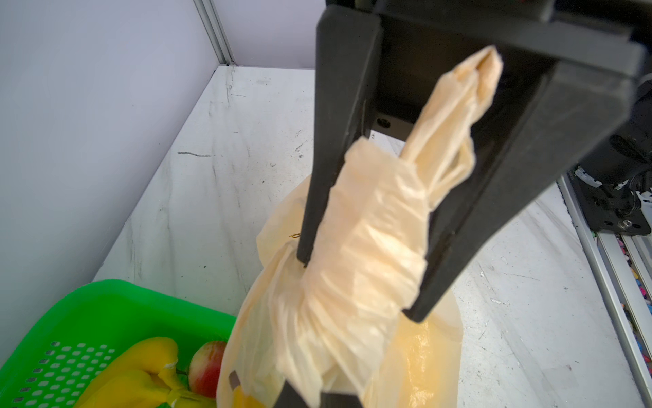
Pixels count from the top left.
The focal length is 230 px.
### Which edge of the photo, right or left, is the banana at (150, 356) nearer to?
Left.

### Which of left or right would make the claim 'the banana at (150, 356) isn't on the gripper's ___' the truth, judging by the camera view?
Right.

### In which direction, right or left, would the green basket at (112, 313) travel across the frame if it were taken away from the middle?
Left.

